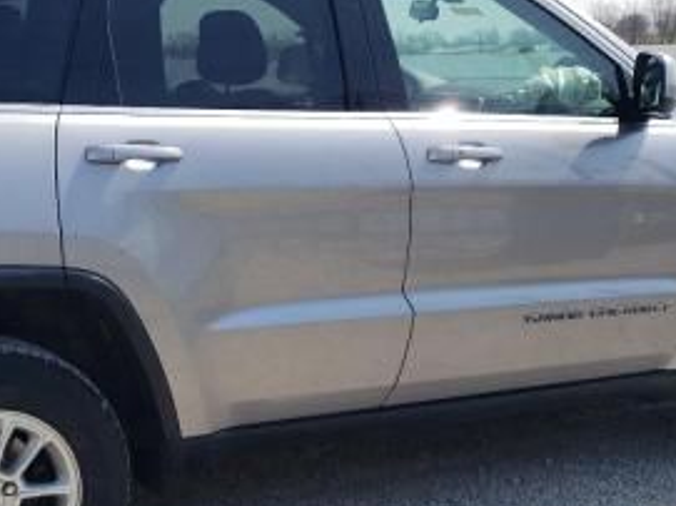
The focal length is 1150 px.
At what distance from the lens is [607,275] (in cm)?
409

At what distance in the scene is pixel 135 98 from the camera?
3232mm

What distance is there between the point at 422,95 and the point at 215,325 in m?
1.05

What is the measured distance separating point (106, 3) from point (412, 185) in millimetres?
1060

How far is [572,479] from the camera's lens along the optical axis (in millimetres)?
4394

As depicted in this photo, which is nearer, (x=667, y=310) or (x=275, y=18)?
(x=275, y=18)

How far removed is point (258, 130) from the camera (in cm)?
337

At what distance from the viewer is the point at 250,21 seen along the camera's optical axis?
353cm

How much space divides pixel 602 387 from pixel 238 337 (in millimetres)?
1542

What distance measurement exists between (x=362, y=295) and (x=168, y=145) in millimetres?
780

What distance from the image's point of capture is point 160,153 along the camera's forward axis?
10.3 feet

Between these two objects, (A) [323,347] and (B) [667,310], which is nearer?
(A) [323,347]

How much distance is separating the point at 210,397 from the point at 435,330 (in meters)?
0.79

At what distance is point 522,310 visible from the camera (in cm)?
389

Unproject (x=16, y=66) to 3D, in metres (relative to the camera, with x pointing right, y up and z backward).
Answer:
(-0.87, 0.50, -3.10)

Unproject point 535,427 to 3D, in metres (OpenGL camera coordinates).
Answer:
(0.84, -0.75, -4.99)

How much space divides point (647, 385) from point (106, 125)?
2.29 meters

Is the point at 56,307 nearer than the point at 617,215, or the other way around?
the point at 56,307

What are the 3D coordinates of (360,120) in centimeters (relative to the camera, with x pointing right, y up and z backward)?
(6, 40, -358)

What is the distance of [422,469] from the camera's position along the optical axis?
4.43 metres

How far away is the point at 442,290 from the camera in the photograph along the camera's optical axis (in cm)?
372
